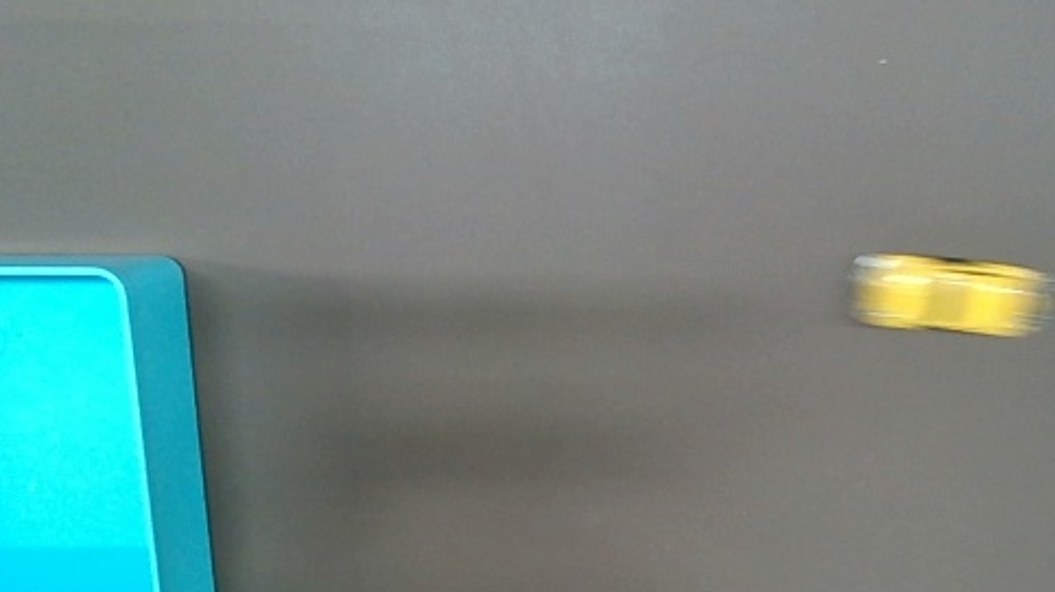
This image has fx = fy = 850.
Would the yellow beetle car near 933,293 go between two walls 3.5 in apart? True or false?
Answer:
true
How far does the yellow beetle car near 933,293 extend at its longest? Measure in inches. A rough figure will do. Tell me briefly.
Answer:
Somewhere around 5 in.
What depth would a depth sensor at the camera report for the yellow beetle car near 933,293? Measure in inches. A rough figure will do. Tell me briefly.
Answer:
I'd say 21 in.
